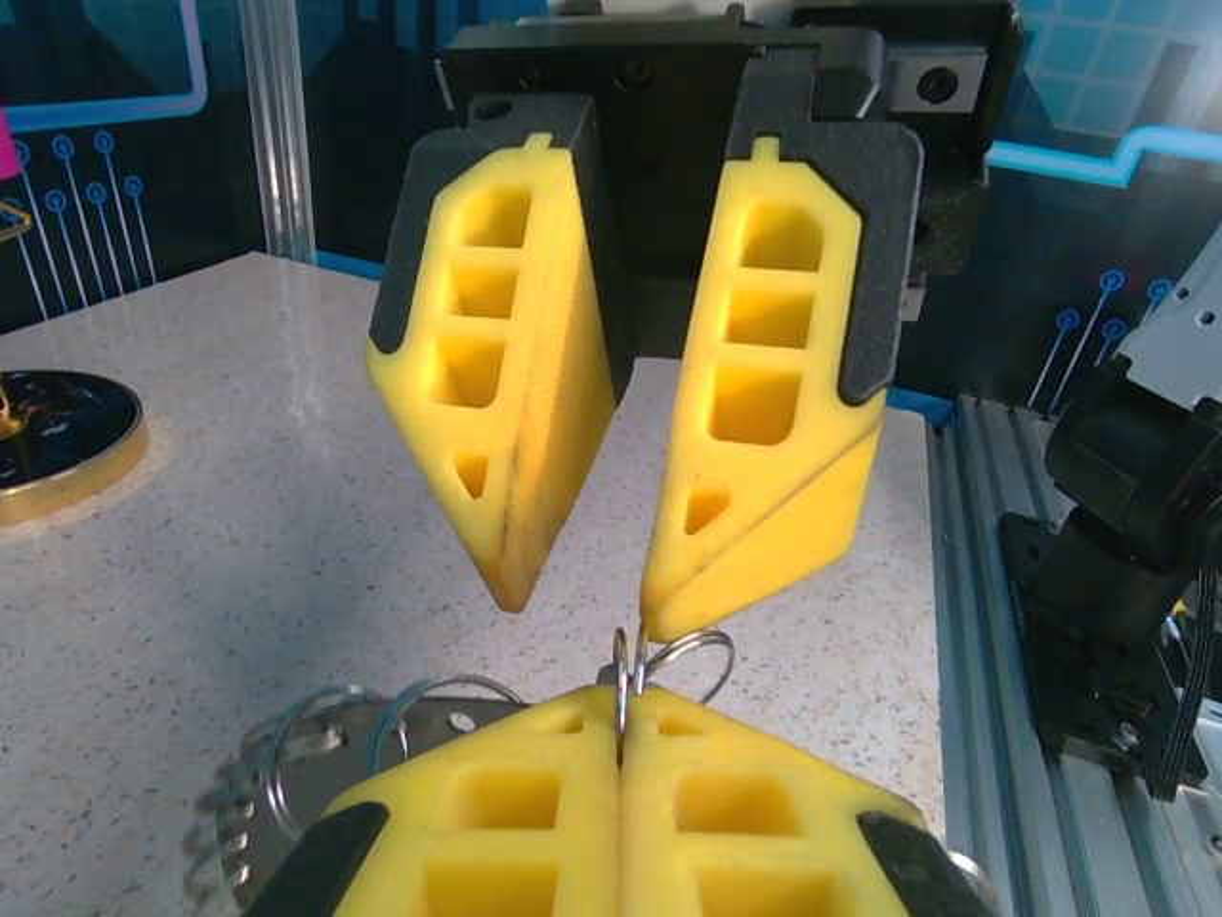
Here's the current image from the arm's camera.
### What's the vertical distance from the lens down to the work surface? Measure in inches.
10.8 inches.

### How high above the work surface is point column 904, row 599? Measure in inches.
0.0 inches.

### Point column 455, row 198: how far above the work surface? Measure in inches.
9.7 inches.

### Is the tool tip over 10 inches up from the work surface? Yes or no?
No.

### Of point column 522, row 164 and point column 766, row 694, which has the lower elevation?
Point column 766, row 694.

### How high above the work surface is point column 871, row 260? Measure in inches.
9.8 inches.

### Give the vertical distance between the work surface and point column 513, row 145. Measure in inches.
10.0 inches.

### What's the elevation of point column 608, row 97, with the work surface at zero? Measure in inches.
10.2 inches.

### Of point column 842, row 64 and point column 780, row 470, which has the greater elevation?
Point column 842, row 64.

